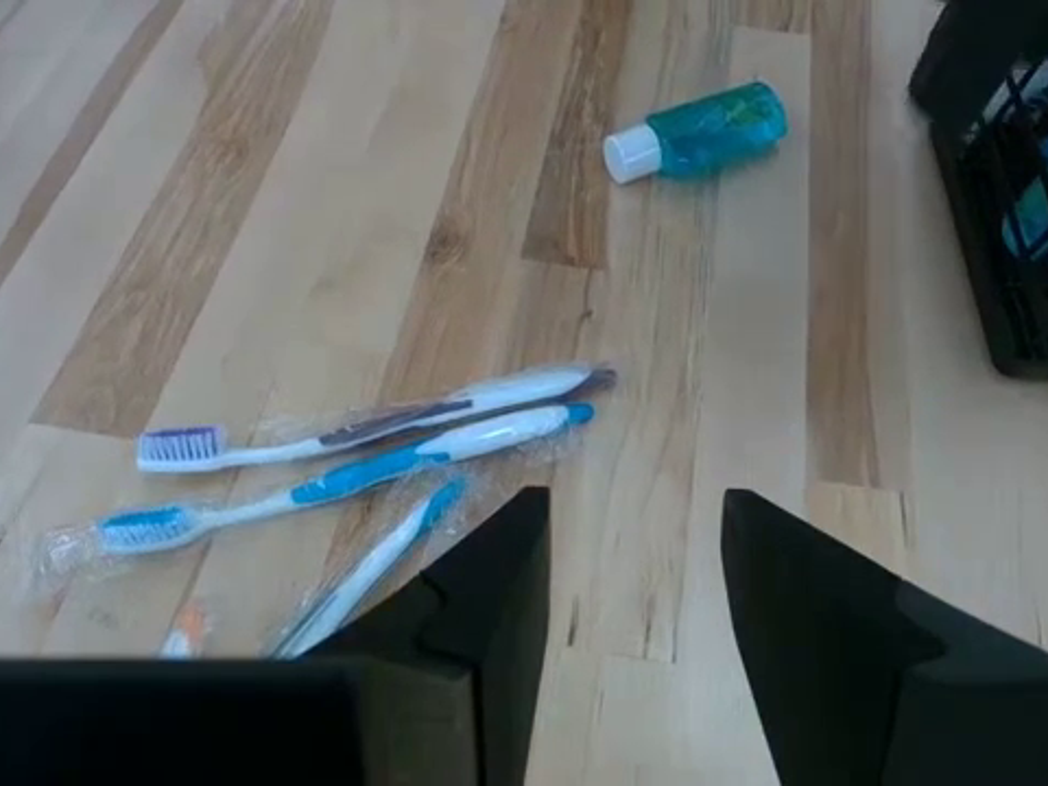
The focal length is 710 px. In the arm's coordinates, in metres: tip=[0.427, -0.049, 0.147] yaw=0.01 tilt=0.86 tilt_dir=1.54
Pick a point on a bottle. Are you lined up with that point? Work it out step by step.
Bottle: pixel (723, 129)
Where the gripper would land if lowered vertically: (579, 663)
Offset right in the image ~ 0.069 m
Offset up in the image ~ 0.239 m
Image right, in the arm's axes = (cos(yaw), sin(yaw)) = (cos(0.01), sin(0.01)) = (1.000, 0.010)
Image up, in the arm's axes = (-sin(yaw), cos(yaw)) = (-0.010, 1.000)
Move = offset right * image right + offset up * image up = 0.069 * (1.000, 0.010) + 0.239 * (-0.010, 1.000) = (0.067, 0.240) m
Goal = tip + move = (0.427, -0.049) + (0.067, 0.240) = (0.494, 0.191) m
Distance to move = sqrt(0.067**2 + 0.240**2) = 0.249 m
Lined up (within 0.02 m)? 0.249 >= 0.02, so no
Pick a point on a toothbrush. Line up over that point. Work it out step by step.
Toothbrush: pixel (149, 531)
Where the gripper would land if lowered vertically: (579, 663)
Offset right in the image ~ -0.153 m
Offset up in the image ~ 0.041 m
Image right, in the arm's axes = (cos(yaw), sin(yaw)) = (cos(0.01), sin(0.01)) = (1.000, 0.010)
Image up, in the arm's axes = (-sin(yaw), cos(yaw)) = (-0.010, 1.000)
Move = offset right * image right + offset up * image up = -0.153 * (1.000, 0.010) + 0.041 * (-0.010, 1.000) = (-0.153, 0.039) m
Goal = tip + move = (0.427, -0.049) + (-0.153, 0.039) = (0.274, -0.010) m
Distance to move = sqrt((-0.153)**2 + 0.039**2) = 0.158 m
Lined up already (within 0.02 m)? 0.158 >= 0.02, so no
